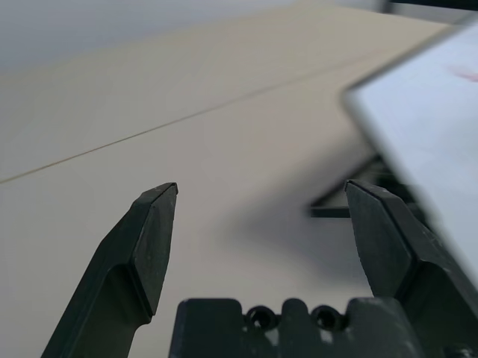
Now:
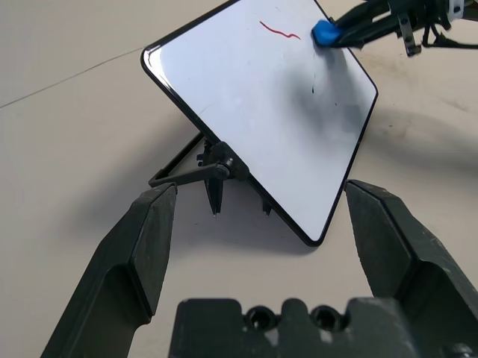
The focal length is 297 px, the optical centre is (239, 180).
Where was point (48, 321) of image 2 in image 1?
hidden
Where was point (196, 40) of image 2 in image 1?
[391, 85]
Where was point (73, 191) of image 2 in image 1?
[239, 205]
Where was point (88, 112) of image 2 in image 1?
[251, 137]
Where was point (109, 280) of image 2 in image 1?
on the gripper
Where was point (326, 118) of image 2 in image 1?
out of view
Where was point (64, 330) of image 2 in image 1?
on the gripper
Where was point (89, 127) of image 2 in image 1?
[252, 151]
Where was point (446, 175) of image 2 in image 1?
out of view
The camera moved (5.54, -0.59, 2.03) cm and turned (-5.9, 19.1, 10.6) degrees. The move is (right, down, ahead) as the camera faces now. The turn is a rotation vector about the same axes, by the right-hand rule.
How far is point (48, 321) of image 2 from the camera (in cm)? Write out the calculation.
Same point in image 1: hidden, so can't triangulate
Estimated depth ≈ 19.6 cm
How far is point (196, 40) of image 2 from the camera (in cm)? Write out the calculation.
Same point in image 1: (391, 85)
Lens distortion: small
Without the rotation = (391, 85) rotated by (5.9, -19.1, -10.6) degrees = (264, 44)
Disparity in x = 264 − 196 = 68 px
Pixels from centre = 264 − 239 = 25 px
Depth = (focal length × move right − pixels from centre × move ahead) / disparity = (297 × 5.54 − 25 × 2.03) / 68 = (1645.38 − 50.75) / 68 = 1594.63 / 68 = 23.5 cm
